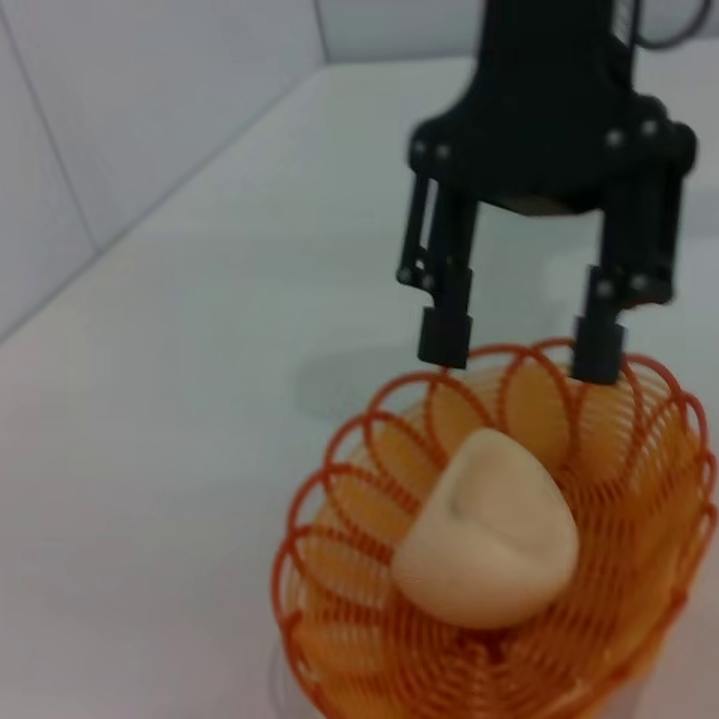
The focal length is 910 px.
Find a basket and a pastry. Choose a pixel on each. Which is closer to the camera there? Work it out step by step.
Basket: at (635, 528), depth: about 31.7 cm
Pastry: at (486, 528), depth: about 27.8 cm
Compare the depths: 27.8 < 31.7
Answer: pastry
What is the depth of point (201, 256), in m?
0.570
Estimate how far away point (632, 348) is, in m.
0.429
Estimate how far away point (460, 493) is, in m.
0.282
